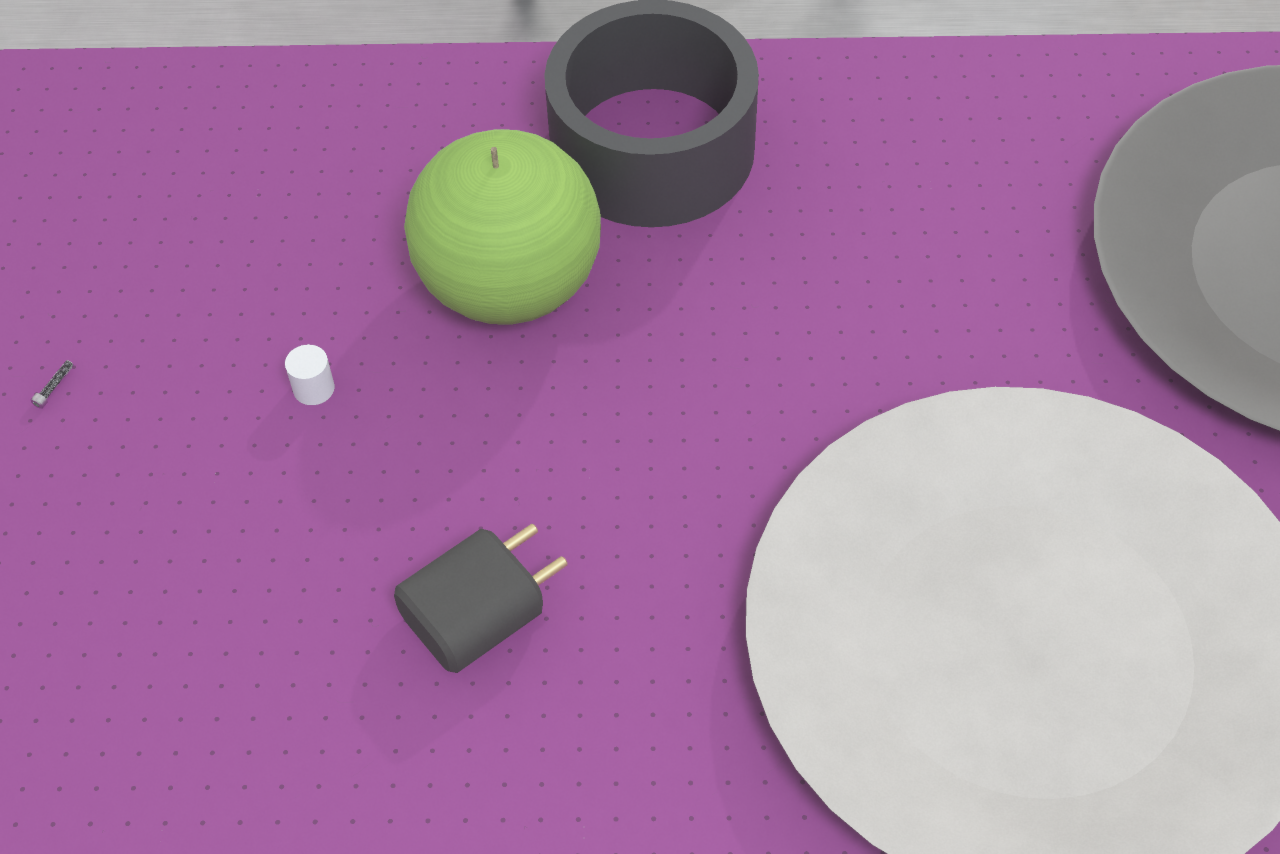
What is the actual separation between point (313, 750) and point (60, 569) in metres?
0.134

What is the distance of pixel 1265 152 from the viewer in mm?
823

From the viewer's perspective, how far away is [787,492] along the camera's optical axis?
709 millimetres

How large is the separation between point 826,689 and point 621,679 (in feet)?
0.256

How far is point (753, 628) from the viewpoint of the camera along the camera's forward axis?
0.677 m

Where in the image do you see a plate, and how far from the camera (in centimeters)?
(1024, 632), 69.3 centimeters

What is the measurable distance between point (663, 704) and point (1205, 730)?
0.655 feet

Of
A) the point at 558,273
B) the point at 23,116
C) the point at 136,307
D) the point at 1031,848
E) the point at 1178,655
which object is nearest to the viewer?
the point at 1031,848

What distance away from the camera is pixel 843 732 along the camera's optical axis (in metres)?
0.662

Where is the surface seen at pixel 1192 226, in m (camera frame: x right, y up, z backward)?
(0.245, 0.089, -0.802)

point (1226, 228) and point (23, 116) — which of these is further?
point (23, 116)

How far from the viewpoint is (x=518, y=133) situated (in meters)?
0.752

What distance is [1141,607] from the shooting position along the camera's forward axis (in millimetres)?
698

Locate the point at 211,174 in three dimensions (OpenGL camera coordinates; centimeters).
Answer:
(-19.7, 11.6, -83.4)

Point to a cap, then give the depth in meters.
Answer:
(309,374), 0.747 meters

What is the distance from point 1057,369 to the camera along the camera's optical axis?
0.766 m

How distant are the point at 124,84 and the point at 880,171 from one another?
0.362 m

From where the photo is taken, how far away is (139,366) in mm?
774

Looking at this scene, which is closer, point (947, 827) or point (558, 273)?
point (947, 827)
